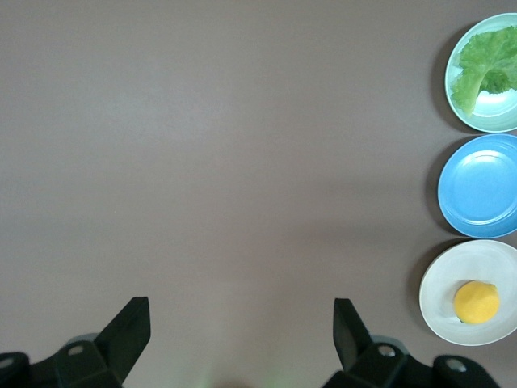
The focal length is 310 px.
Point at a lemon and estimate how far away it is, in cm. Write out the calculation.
Location: (477, 299)
Endpoints: (477, 281), (477, 323)
Apparent size = 323 - 281 = 42 px
Actual size ≈ 8.0 cm
Depth = focal length * actual size / apparent size = 310 * 8.0 / 42 = 59.0 cm
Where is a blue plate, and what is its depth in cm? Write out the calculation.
Location: (478, 178)
Endpoints: (477, 137), (477, 237)
Apparent size = 237 - 137 = 100 px
Actual size ≈ 19.1 cm
Depth = focal length * actual size / apparent size = 310 * 19.1 / 100 = 59.2 cm
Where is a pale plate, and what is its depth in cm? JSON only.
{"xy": [483, 260], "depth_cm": 62.2}
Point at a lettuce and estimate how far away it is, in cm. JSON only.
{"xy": [487, 61], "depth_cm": 54.7}
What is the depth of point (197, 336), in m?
0.673
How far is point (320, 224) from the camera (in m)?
0.624
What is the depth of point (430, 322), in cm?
63.6
